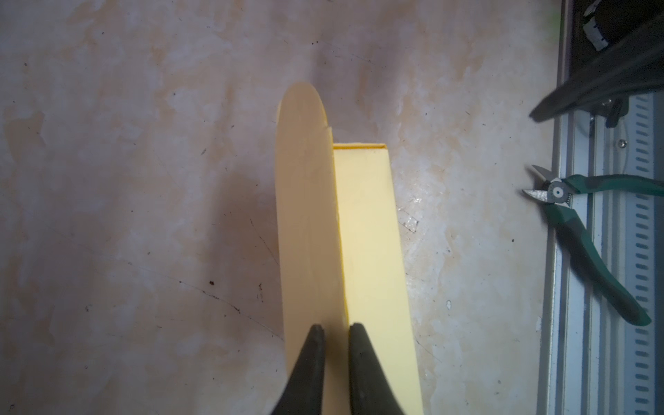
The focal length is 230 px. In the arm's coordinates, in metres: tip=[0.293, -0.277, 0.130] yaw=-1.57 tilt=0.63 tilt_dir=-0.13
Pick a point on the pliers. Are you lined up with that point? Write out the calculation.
Pliers: at (556, 192)
Where the gripper would land, going straight down: (335, 340)
Gap right in the image ≈ 0.248 m
Gap up in the image ≈ 0.086 m
Image right, in the arm's axes = (cos(yaw), sin(yaw)) = (cos(-1.57), sin(-1.57)) = (0.001, -1.000)
Image up, in the arm's axes = (-sin(yaw), cos(yaw)) = (1.000, 0.001)
Move = gap right × image right + gap up × image up = 0.248 × (0.001, -1.000) + 0.086 × (1.000, 0.001) = (0.086, -0.248) m
New position = tip + move = (0.293, -0.277) + (0.086, -0.248) = (0.379, -0.525) m
Distance to move = √(0.086² + (-0.248)²) = 0.262 m
Lined up (within 0.02 m)? 0.262 ≥ 0.02, so no
